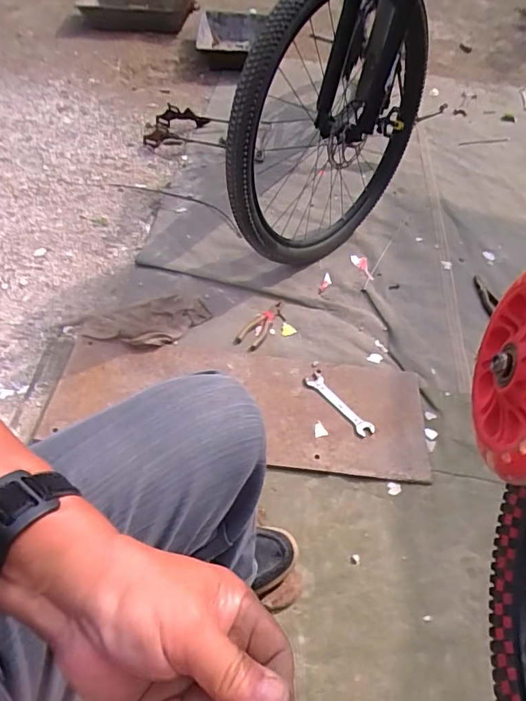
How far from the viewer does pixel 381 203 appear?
139.5cm

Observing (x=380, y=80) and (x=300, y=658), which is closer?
(x=300, y=658)

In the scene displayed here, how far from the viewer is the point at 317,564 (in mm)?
824

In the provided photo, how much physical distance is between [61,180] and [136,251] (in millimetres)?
443

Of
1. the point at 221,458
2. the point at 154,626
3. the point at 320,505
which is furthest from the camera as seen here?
the point at 320,505

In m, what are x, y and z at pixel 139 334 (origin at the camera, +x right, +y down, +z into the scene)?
(-0.266, -0.035, 1.062)

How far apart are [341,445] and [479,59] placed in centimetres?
184.6

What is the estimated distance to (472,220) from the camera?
140.4 cm

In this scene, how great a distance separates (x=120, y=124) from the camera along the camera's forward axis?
1747 mm

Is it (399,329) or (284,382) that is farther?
(399,329)

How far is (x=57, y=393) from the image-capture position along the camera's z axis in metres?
1.000

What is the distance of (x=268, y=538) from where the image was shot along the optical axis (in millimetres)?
774

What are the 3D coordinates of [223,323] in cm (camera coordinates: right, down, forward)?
(-9.0, -6.2, 113.3)

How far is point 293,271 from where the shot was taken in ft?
4.098

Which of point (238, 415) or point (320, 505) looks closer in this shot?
point (238, 415)

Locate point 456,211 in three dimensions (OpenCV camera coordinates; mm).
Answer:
(561, -402, 1417)

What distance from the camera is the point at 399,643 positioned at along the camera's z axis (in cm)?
75.0

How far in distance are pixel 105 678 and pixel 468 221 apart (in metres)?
1.439

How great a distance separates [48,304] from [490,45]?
78.46 inches

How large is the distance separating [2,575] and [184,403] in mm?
183

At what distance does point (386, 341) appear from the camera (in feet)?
3.688

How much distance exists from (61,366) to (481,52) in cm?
202.7

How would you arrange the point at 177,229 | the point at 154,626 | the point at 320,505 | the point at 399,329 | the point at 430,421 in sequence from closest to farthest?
the point at 154,626, the point at 320,505, the point at 430,421, the point at 399,329, the point at 177,229
